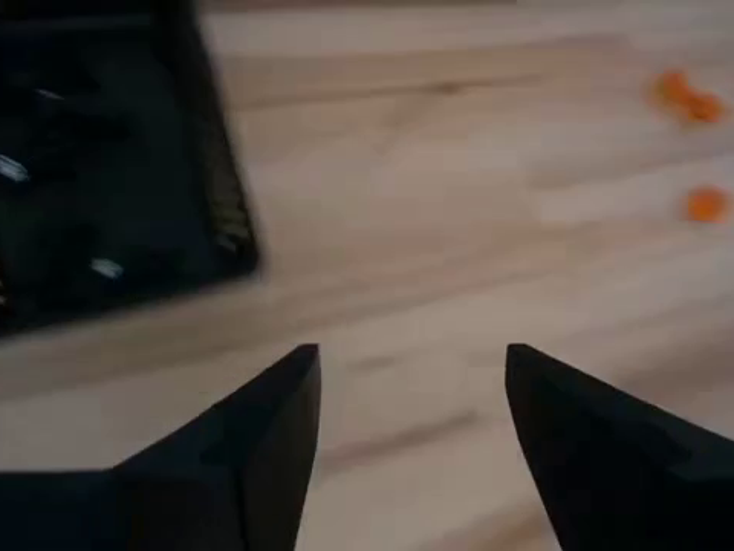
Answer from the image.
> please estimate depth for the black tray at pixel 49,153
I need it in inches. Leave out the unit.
8.3
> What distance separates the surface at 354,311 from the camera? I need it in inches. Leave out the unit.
9.7
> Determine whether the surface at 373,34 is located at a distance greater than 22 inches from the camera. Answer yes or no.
No
